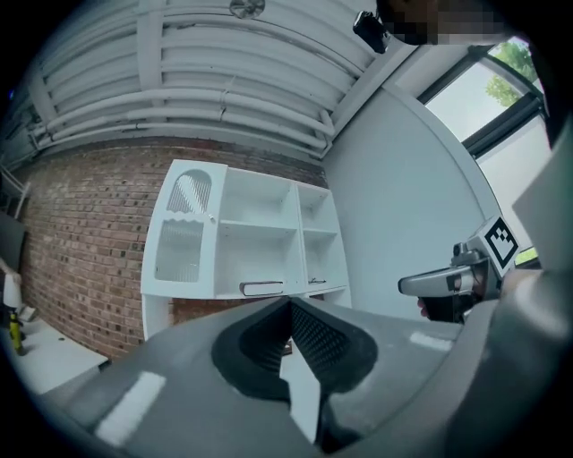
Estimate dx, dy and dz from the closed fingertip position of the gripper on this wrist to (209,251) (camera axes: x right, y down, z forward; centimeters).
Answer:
(-31.2, 3.4, 37.1)

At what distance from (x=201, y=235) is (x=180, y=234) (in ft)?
0.30

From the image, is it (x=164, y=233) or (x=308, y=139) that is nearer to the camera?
(x=164, y=233)

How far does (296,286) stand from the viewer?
2.163 feet

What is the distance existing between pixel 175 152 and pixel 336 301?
5.419ft

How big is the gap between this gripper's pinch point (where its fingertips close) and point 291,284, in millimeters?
657

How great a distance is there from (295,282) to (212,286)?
0.40 metres

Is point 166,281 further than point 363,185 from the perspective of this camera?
No

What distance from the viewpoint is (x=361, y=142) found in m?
1.02

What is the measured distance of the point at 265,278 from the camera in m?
0.78

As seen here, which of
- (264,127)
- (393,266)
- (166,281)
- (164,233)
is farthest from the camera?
(264,127)

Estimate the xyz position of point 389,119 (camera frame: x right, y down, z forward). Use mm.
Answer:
(808, -883, 747)

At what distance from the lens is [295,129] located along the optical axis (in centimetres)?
113.8

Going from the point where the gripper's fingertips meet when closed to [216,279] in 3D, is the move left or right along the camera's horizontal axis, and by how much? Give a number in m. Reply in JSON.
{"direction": "left", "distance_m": 0.313}

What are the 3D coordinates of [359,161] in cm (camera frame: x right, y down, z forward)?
(63.5, -60.6, 104.6)

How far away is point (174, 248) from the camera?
1.437 feet

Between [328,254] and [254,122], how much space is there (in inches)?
46.46

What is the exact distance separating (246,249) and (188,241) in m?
0.36

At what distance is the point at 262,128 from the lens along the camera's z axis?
972 mm

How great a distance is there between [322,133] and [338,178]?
19.10 inches

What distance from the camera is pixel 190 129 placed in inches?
34.80

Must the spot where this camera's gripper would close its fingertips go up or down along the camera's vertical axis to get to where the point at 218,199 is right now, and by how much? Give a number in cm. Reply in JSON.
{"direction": "up", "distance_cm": 18.7}

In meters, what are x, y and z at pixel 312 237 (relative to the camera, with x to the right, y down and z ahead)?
(0.162, 0.053, 0.868)

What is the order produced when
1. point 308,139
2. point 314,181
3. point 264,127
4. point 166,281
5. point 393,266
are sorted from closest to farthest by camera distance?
1. point 166,281
2. point 393,266
3. point 264,127
4. point 308,139
5. point 314,181

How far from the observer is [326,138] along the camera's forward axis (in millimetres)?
1177

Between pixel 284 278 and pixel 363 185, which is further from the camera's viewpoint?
pixel 363 185

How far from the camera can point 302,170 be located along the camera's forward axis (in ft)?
4.39
